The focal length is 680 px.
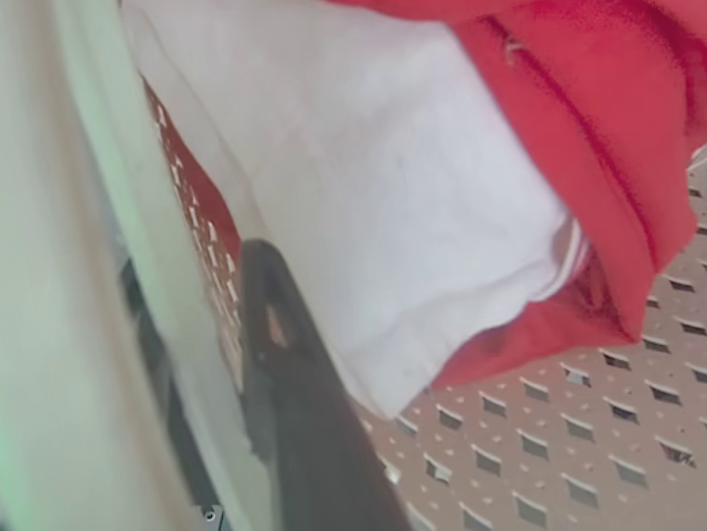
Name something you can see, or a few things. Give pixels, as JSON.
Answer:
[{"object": "white cloth", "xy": [335, 159]}]

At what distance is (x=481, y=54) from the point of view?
153 millimetres

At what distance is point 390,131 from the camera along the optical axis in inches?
6.08

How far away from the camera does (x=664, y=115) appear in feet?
0.56

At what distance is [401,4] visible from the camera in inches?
5.45

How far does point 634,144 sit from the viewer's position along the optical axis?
16.9 centimetres

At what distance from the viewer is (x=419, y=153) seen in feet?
0.51

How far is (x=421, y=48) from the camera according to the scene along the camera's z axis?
0.15 metres

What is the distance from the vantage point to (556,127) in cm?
16.3
